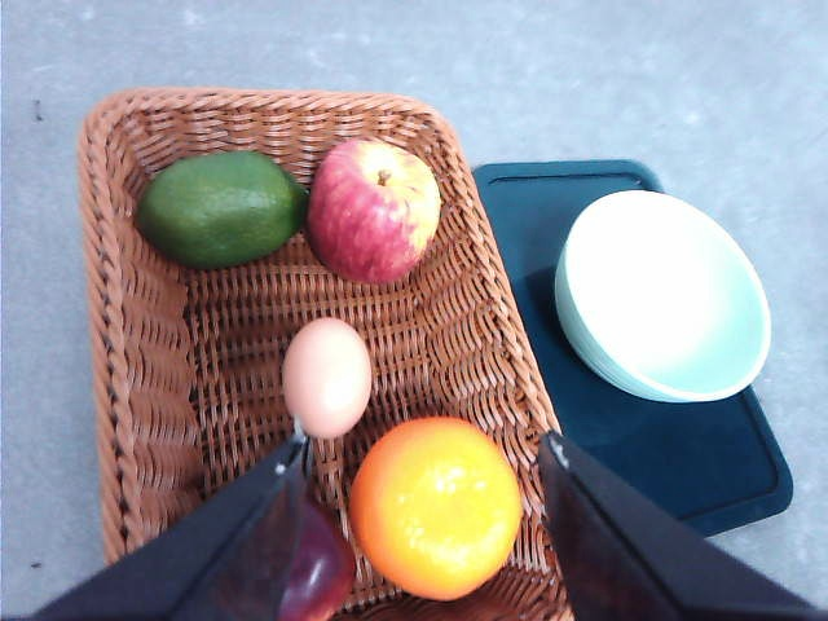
<question>Hey, how wide's the egg at (326, 369)?</question>
<answer>approx. 43 mm</answer>
<question>Hey, how wide's the apple at (375, 194)?</question>
<answer>approx. 68 mm</answer>
<question>Hey, how wide's the green fruit at (216, 210)?</question>
<answer>approx. 57 mm</answer>
<question>How far is the basket at (188, 342) to the egg at (326, 369)?</question>
<answer>approx. 81 mm</answer>
